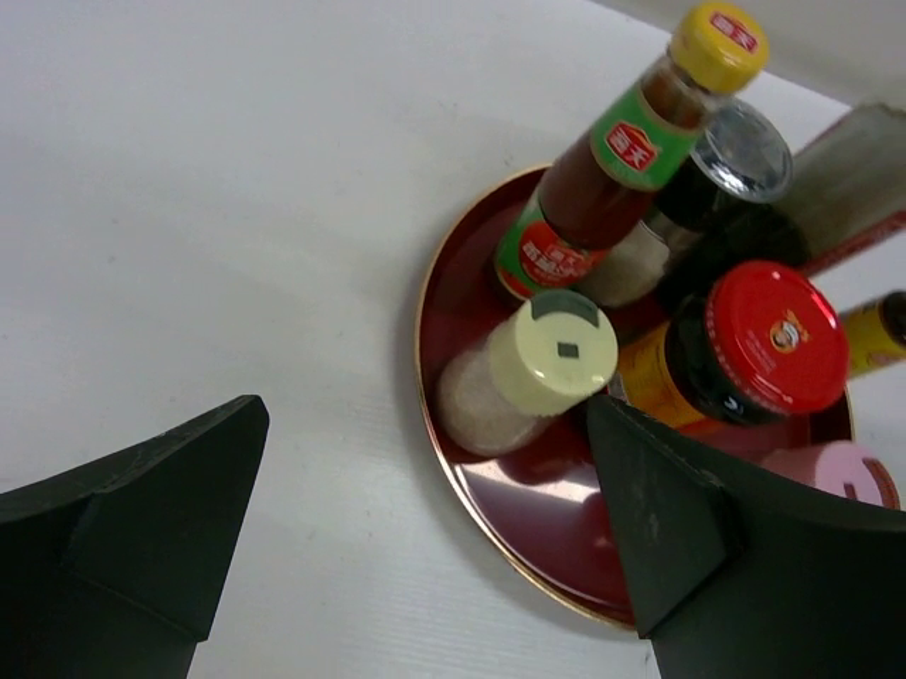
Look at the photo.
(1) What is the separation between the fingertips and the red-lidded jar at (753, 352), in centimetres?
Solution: 14.3
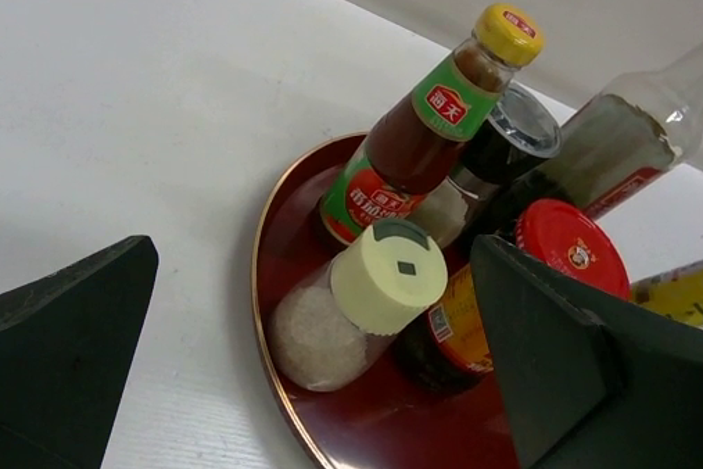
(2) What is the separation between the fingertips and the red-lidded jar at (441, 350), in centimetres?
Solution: 19.4
